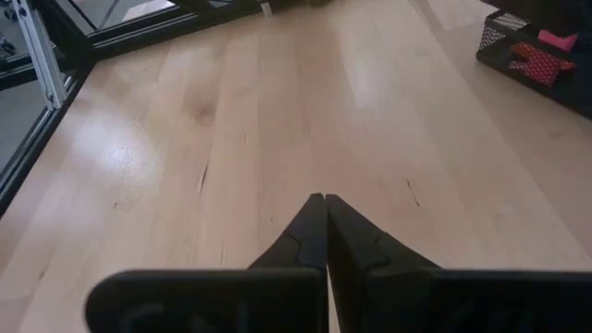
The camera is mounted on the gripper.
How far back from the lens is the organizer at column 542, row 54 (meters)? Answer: 0.22 m
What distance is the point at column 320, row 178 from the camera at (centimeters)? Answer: 23 cm
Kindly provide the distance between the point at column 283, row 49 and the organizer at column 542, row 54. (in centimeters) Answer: 25 cm
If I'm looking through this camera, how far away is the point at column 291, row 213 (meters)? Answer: 0.22 m
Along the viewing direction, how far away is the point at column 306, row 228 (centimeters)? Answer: 8 cm
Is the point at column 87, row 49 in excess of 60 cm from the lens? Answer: no
